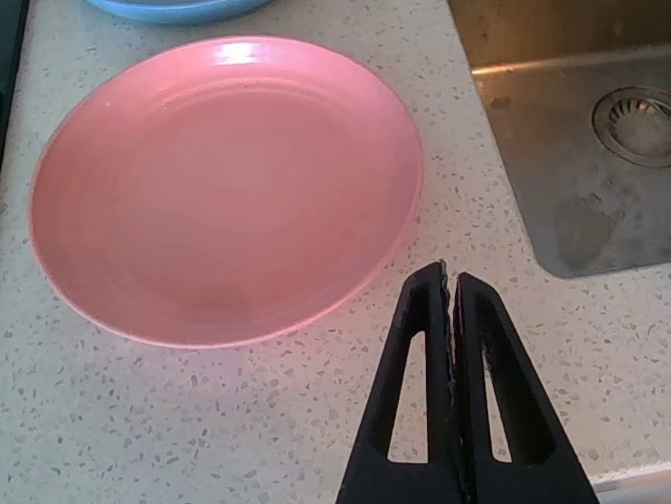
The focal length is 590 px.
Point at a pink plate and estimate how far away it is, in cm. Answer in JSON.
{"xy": [227, 186], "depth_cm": 34.4}
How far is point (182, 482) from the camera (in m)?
0.265
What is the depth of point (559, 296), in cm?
30.7
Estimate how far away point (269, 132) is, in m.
0.356
